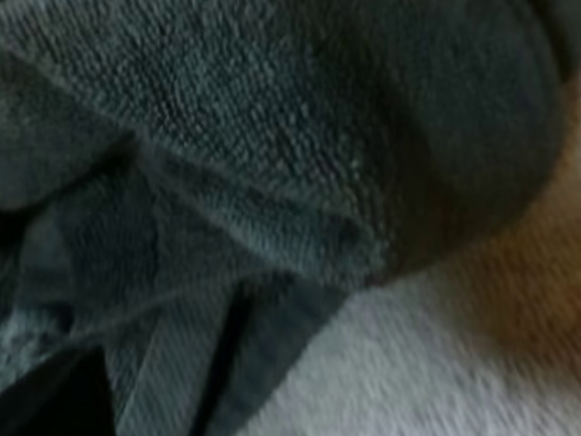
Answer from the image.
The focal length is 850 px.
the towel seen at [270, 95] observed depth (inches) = 6.7
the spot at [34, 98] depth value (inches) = 8.0
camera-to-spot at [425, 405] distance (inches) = 8.2
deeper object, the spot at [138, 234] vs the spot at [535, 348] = spot at [138, 234]
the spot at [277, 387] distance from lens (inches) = 9.1
